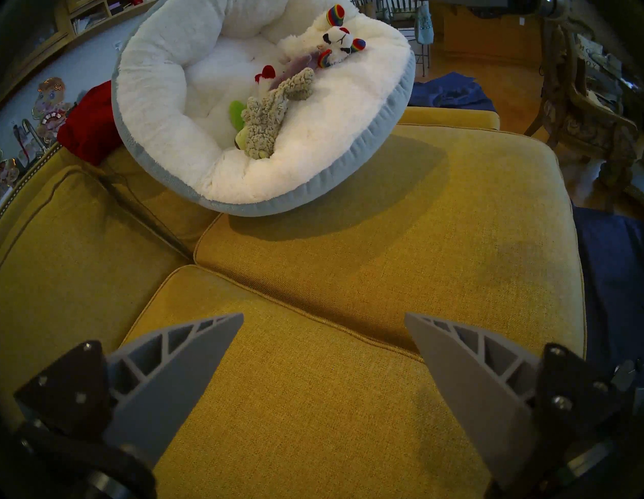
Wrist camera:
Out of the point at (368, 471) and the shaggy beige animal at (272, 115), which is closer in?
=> the point at (368, 471)
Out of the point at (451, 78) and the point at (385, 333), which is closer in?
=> the point at (385, 333)
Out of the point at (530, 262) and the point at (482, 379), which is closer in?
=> the point at (482, 379)
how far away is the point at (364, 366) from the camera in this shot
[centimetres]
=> ~28.1 cm
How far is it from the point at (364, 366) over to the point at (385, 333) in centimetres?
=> ~6.8 cm
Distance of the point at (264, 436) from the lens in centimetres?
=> ~24.1 cm
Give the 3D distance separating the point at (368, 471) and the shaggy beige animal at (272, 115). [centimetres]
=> ~42.7 cm
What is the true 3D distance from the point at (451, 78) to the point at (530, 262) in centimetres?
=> ~294.2 cm
